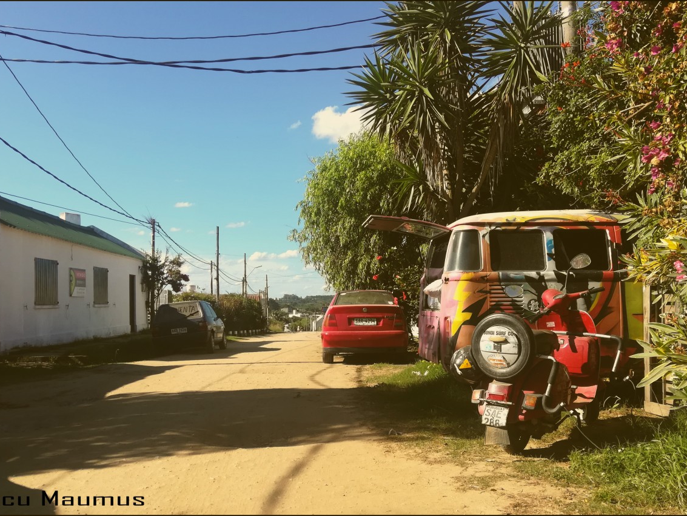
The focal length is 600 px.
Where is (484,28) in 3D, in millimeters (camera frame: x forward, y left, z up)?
(11090, -2610, 4257)

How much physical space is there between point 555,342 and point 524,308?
112cm

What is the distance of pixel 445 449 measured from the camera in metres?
5.33

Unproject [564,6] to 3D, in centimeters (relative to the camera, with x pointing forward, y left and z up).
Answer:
(1348, -497, 565)

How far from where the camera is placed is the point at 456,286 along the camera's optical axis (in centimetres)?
645

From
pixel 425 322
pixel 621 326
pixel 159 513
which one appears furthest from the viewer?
pixel 425 322

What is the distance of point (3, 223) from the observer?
14.6 metres

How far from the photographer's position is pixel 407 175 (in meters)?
11.6

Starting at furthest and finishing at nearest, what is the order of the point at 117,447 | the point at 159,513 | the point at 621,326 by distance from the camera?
the point at 621,326 → the point at 117,447 → the point at 159,513

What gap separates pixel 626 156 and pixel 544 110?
21.5 ft

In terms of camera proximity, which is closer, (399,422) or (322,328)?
(399,422)

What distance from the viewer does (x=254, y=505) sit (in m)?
3.85

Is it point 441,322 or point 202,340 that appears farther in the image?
point 202,340

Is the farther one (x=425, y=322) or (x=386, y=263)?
(x=386, y=263)

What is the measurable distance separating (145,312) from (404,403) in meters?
22.0

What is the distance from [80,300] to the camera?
19.9 m

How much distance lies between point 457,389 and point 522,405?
310 centimetres

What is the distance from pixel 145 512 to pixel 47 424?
338 centimetres

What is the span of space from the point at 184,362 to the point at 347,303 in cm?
422

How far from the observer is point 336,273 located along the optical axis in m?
16.4

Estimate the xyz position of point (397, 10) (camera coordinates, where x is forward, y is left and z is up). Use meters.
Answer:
(11.25, -1.02, 4.66)

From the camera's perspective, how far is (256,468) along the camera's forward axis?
15.1ft

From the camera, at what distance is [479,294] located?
21.0ft
